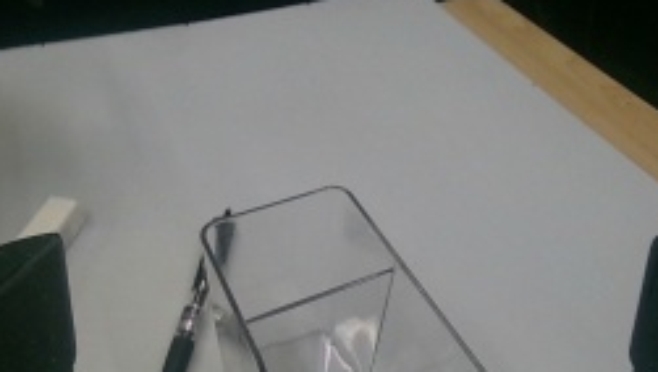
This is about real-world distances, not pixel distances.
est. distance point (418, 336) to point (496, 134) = 10.6 inches
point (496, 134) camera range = 17.4 inches
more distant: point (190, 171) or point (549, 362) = point (190, 171)
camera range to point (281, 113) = 17.4 inches
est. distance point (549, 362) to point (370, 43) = 13.2 inches
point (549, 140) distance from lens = 17.3 inches
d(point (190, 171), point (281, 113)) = 3.7 inches
